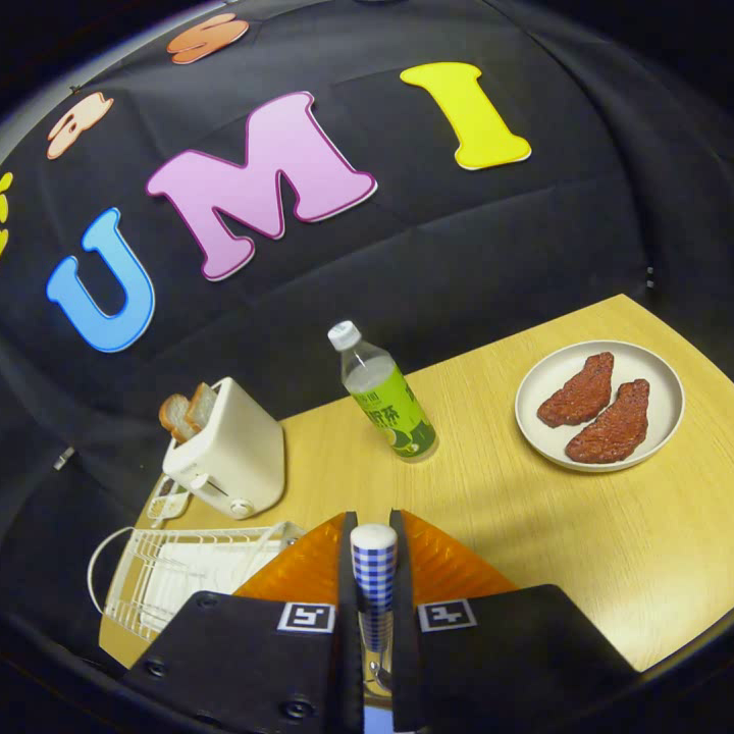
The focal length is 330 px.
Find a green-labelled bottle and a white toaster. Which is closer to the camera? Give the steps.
Green-labelled bottle: at (383, 392), depth ≈ 32.4 cm
White toaster: at (225, 454), depth ≈ 37.3 cm
Depths: 32.4 < 37.3
Answer: green-labelled bottle
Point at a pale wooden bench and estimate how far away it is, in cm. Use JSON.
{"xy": [633, 530], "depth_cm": 19.6}
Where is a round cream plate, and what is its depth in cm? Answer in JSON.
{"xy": [599, 405], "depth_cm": 30.5}
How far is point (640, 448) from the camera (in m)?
0.247
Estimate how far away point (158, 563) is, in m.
0.414
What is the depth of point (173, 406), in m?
0.427
